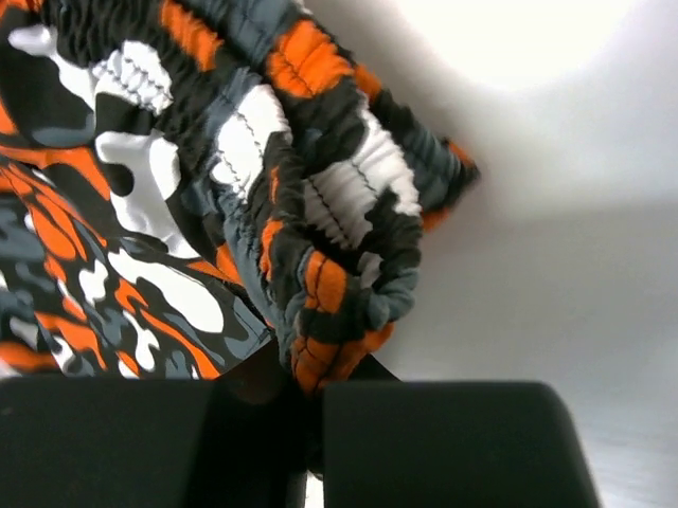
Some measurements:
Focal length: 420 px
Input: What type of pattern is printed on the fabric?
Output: A camouflage-style pattern
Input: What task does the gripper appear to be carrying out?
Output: The gripper appears to be grasping or handling a piece of fabric, possibly a garment.
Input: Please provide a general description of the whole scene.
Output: A piece of patterned fabric in orange, black, white and grey lies bunched on a pale, smooth surface, with a gathered edge near the centre of the view. Two dark gripper fingers at the bottom of the image meet at part of the fabric. A bright patch of light is visible on the surface toward the upper right.
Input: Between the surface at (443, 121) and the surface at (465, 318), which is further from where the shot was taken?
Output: surface at (465, 318)
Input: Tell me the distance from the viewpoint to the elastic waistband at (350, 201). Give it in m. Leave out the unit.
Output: 0.09
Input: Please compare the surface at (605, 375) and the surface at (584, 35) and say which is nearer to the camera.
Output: surface at (584, 35)
